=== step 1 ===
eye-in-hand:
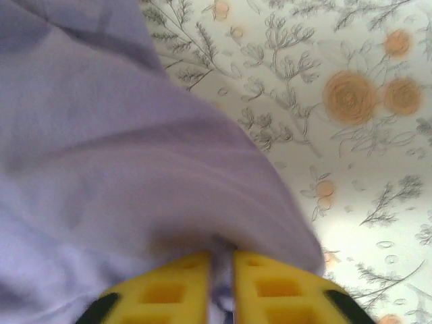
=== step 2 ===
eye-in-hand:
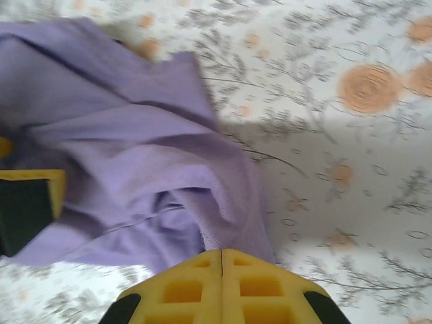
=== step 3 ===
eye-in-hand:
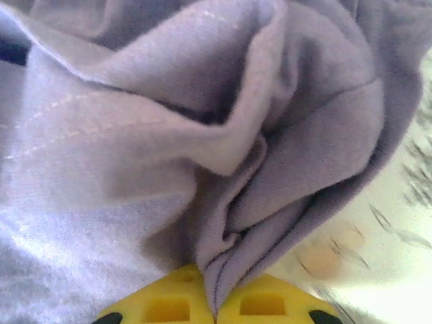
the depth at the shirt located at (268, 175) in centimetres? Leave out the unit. 7.9
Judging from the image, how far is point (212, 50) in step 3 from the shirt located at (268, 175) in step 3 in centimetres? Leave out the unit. 3.5
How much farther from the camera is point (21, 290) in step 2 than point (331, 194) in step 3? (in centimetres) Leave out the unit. 20.2
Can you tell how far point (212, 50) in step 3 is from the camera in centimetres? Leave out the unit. 7.0
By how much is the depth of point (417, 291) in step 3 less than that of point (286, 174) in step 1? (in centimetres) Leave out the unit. 8.8
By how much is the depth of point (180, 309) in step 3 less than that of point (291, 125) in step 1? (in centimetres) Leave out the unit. 10.8
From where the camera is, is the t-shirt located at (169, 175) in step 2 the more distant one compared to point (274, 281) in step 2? yes
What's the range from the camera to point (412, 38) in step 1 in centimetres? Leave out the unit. 18.9
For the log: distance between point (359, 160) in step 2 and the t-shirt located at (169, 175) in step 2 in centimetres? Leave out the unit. 13.5
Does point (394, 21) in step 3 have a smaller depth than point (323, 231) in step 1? yes
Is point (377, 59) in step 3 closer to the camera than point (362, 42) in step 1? yes
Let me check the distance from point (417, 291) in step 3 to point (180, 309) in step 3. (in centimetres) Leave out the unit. 7.3
